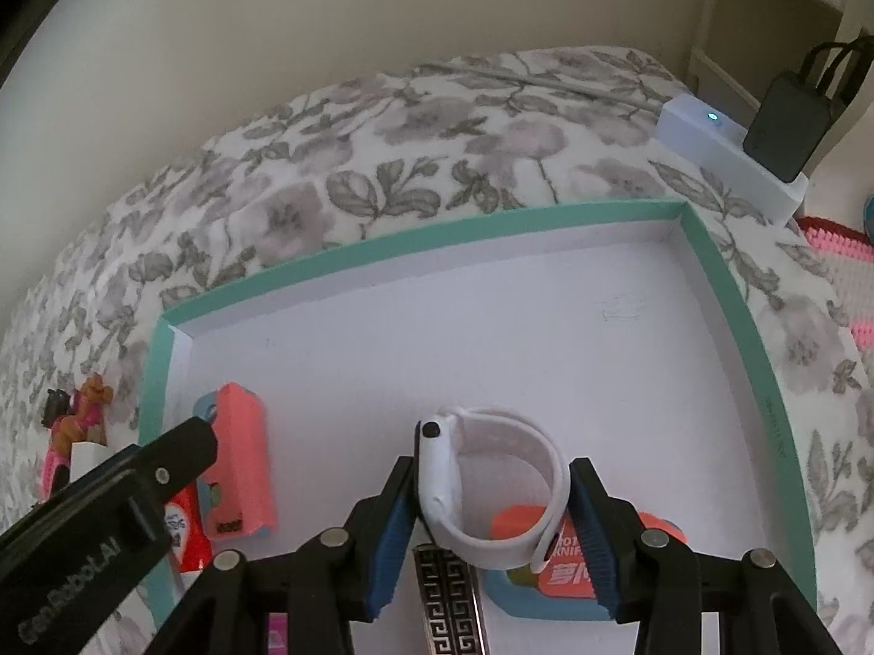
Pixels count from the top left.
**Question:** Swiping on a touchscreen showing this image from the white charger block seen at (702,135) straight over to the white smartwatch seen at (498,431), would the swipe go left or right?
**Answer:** Left.

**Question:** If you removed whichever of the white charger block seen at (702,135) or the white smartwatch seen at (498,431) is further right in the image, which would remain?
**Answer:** The white smartwatch.

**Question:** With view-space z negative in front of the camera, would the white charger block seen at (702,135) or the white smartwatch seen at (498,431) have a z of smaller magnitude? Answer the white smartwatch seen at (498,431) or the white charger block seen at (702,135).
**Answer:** The white smartwatch.

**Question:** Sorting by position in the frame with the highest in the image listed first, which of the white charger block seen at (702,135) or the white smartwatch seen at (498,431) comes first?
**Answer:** The white charger block.

